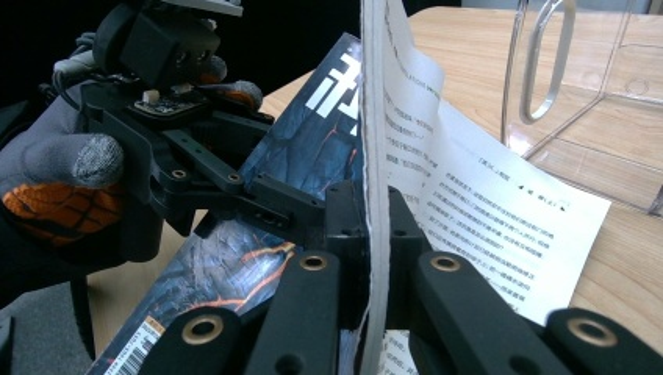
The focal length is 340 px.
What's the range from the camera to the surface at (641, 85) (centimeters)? 27.2 centimeters
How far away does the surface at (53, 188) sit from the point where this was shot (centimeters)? 17.3 centimeters
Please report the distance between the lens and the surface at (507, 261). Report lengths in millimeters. 190 millimeters
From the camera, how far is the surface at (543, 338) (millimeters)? 59 millimeters
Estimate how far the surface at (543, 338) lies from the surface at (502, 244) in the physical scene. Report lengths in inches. 5.9 inches
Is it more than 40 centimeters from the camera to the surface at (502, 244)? No
